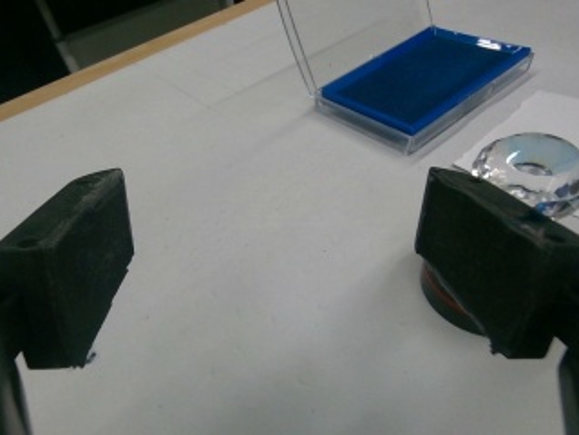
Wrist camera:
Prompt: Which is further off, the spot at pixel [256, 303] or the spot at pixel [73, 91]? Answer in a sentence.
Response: Of the two, the spot at pixel [256, 303] and the spot at pixel [73, 91], the farther is the spot at pixel [73, 91].

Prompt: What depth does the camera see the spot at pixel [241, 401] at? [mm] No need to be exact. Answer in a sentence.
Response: The distance from the camera to the spot at pixel [241, 401] is 157 millimetres.

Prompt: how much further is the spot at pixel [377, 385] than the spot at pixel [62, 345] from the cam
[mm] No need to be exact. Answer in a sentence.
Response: Compared with the spot at pixel [62, 345], the spot at pixel [377, 385] is farther from the lens by 89 millimetres.

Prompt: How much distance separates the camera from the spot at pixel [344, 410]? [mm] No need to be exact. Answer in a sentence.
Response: The spot at pixel [344, 410] is at a depth of 152 millimetres.

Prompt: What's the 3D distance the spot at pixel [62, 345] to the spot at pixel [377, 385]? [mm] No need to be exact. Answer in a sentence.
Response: The distance of the spot at pixel [62, 345] from the spot at pixel [377, 385] is about 125 millimetres.

